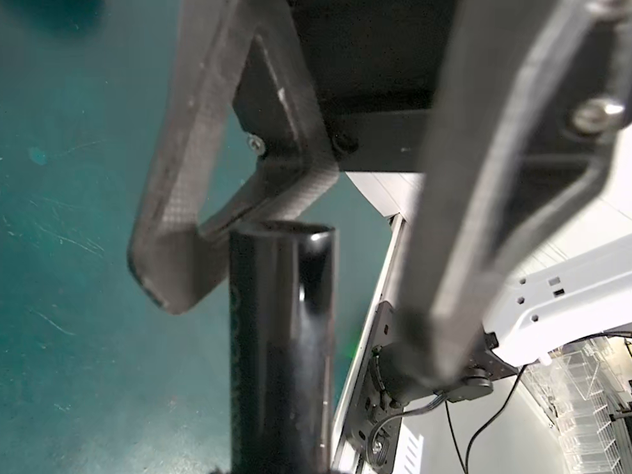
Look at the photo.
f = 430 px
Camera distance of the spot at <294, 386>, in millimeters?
~76 mm

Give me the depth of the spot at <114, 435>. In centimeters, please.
~26.5 cm

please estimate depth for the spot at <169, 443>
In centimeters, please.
~29.1 cm

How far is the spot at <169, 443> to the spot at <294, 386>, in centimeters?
~26.1 cm

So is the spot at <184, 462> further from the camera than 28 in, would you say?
no

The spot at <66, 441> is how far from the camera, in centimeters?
~24.3 cm

